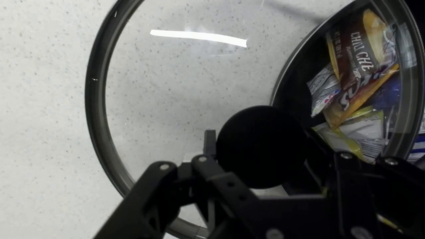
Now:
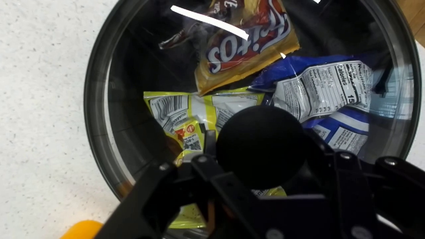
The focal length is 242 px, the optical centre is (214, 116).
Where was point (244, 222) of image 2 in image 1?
on the gripper
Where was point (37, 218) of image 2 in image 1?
out of view
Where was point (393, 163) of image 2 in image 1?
on the gripper
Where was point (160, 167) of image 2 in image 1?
on the gripper
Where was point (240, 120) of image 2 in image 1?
moved
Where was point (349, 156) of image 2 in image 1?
on the gripper
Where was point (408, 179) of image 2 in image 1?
on the gripper
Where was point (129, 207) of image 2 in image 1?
on the gripper
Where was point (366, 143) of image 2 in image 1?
out of view
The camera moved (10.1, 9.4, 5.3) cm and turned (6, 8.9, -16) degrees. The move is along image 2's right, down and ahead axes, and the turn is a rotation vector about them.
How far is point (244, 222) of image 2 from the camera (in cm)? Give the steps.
Match in image 1: it moves with the camera, so can't triangulate
Depth: about 7.4 cm
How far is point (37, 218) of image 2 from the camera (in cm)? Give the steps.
Match in image 1: out of view, so can't triangulate
Depth: about 29.9 cm
